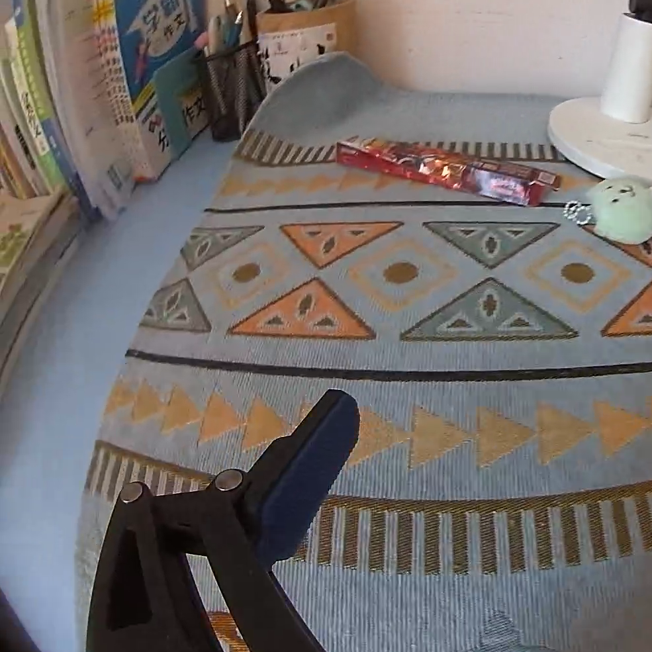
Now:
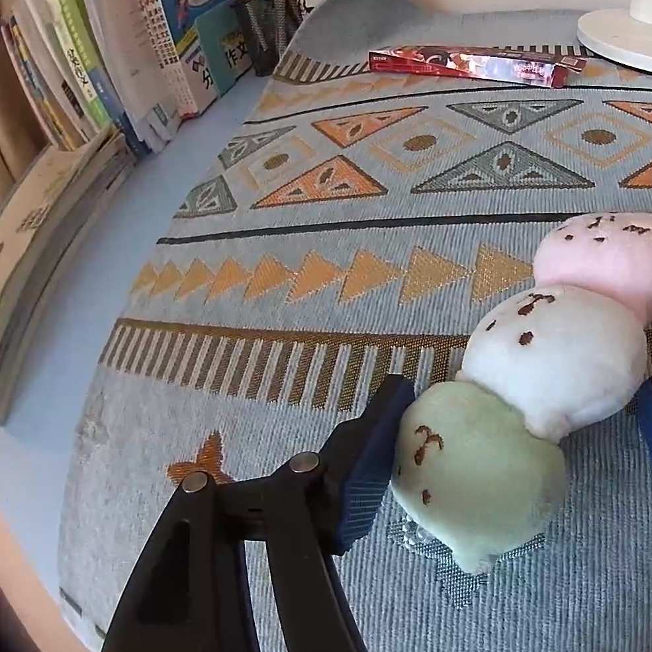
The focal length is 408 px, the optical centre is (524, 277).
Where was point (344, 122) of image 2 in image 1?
[316, 231]
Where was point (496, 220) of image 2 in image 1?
[489, 378]
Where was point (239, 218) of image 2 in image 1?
[216, 343]
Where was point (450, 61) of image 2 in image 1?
[423, 166]
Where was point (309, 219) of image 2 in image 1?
[296, 360]
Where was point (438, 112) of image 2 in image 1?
[415, 231]
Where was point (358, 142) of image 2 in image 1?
[334, 263]
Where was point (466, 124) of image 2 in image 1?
[445, 252]
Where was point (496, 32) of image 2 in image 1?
[465, 121]
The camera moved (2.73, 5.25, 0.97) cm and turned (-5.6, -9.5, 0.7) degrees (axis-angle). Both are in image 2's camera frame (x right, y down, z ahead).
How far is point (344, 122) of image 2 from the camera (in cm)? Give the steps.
Same point in image 1: (316, 231)
Lens distortion: too large to triangulate
Depth ≈ 24.0 cm
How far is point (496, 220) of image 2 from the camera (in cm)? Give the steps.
Same point in image 1: (489, 378)
Lens distortion: small
Corrected for the turn = (489, 378) rotated by (5.6, 9.5, -0.7) degrees = (558, 336)
Disparity in y = 336 - 220 = 116 px
Pixels from centre = 336 - 277 = 59 px
Depth = (focal length × move down - pixels from centre × move ahead) / disparity = (408 × 5.25 - 59 × 0.97) / 116 = (2142 - 57.23) / 116 = 2084.77 / 116 = 18.0 cm
